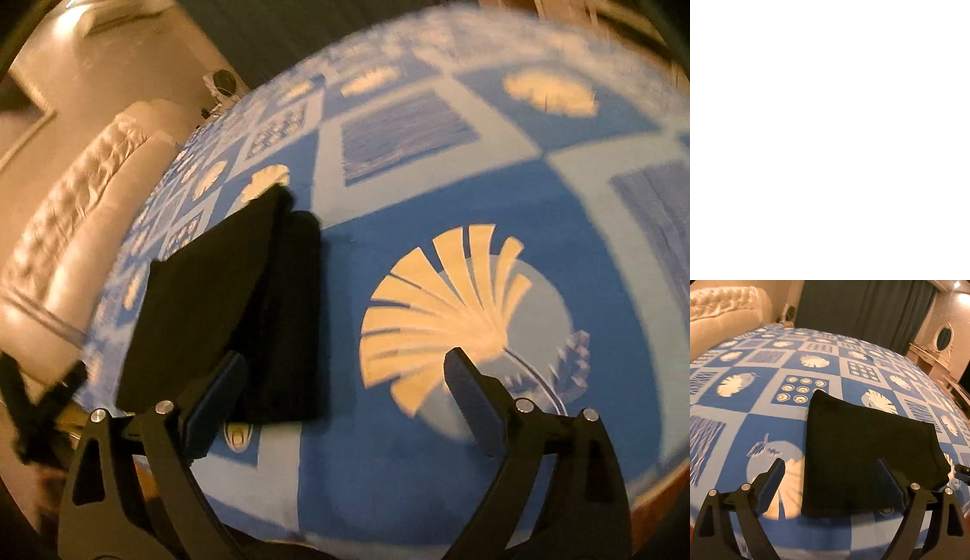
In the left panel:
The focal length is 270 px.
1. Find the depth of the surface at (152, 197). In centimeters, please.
Around 102.0 cm
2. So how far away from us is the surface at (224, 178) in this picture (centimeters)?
Around 49.2 cm
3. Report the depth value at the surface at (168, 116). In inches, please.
Around 49.0 in
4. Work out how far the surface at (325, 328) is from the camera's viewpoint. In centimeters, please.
Around 18.6 cm
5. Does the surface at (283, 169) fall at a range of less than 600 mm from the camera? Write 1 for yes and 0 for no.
1
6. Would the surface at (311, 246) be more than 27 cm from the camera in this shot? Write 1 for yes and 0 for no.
0
